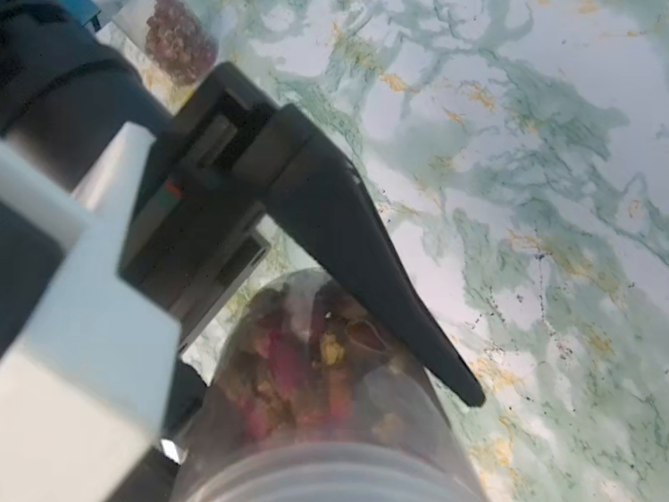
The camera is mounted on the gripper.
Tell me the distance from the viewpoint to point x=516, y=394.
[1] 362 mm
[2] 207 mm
[1]

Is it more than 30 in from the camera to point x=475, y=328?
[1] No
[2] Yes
[1]

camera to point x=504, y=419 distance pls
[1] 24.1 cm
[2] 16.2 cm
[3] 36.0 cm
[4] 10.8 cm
[3]

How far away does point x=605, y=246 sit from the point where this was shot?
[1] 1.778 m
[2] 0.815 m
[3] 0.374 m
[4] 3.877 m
[3]

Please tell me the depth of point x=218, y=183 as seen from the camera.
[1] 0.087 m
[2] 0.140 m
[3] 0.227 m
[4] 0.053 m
[2]

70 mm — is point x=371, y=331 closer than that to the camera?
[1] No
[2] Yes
[1]

